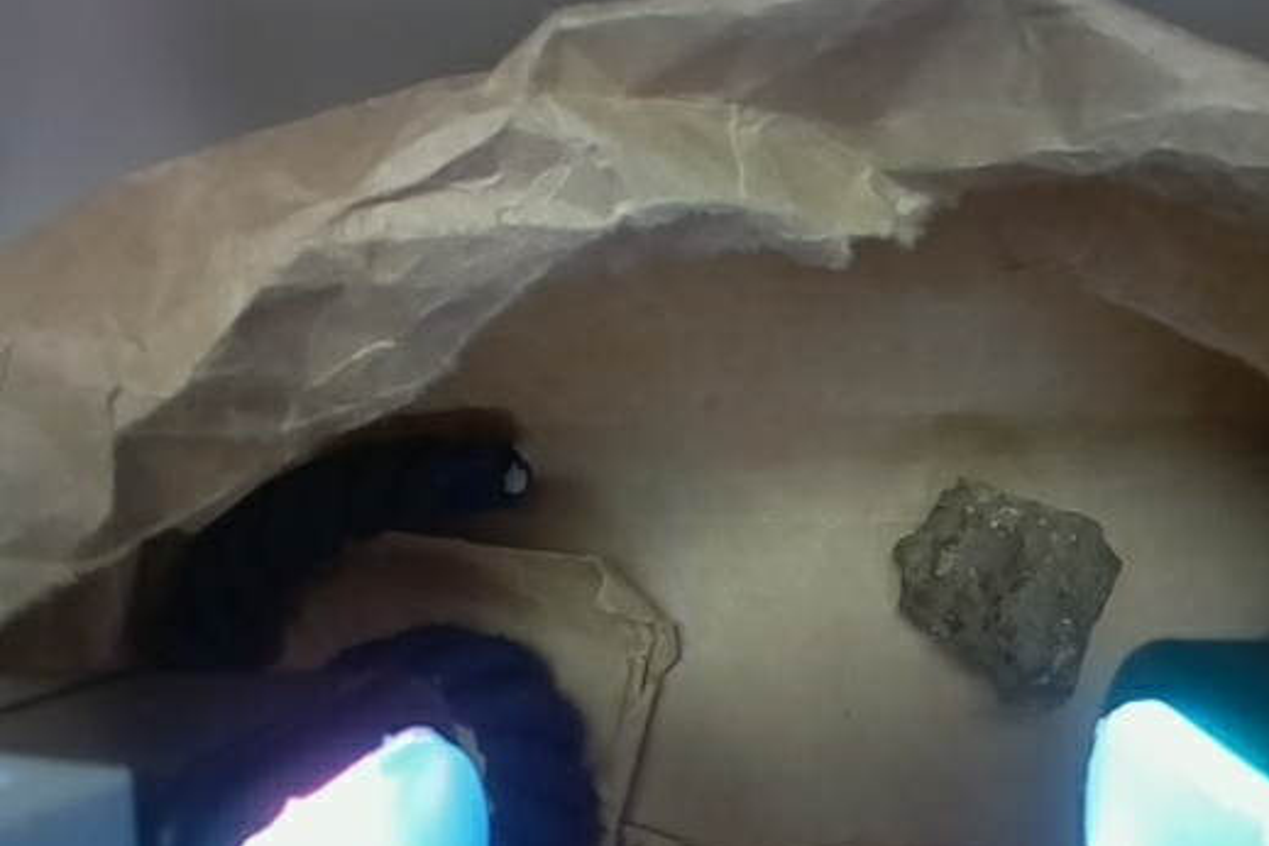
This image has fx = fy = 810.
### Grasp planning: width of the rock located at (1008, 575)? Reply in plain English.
From the image, the width of the rock located at (1008, 575) is estimated at 3.4cm.

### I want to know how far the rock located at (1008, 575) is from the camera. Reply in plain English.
The rock located at (1008, 575) sits 12.7cm from the camera.

